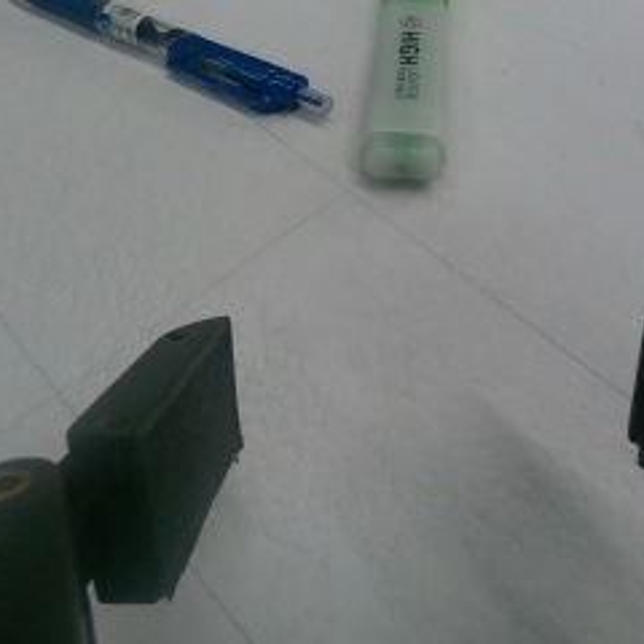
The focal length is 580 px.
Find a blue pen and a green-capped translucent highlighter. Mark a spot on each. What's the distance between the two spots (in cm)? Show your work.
Blue pen: pixel (256, 84), depth ~ 18.5 cm
Green-capped translucent highlighter: pixel (406, 132), depth ~ 16.2 cm
Gap in the image plane ~ 5.2 cm
Depth gap = 18.5 - 16.2 = 2.3 cm
Distance = sqrt(gap in the image plane**2 + depth gap**2) = sqrt(5.2**2 + 2.3**2) = 5.7 cm
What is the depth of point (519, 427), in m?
0.132
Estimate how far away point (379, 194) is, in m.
0.169
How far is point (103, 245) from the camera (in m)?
0.159
